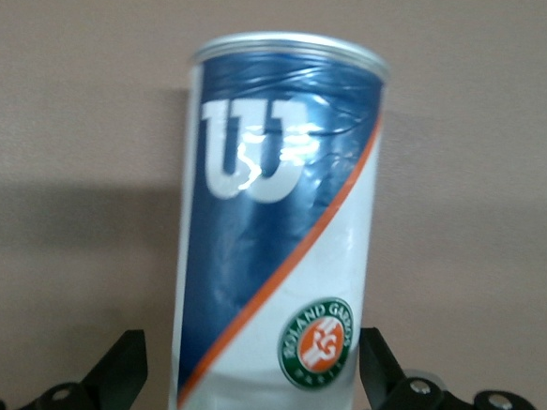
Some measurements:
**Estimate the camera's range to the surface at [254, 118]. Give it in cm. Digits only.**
10.8

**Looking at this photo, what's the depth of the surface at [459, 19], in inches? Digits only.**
7.2

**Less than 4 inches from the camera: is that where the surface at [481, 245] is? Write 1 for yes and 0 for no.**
0

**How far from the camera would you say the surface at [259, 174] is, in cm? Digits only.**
10.8

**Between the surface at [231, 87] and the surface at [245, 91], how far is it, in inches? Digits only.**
0.2

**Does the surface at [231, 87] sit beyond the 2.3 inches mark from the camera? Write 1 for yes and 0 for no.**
1

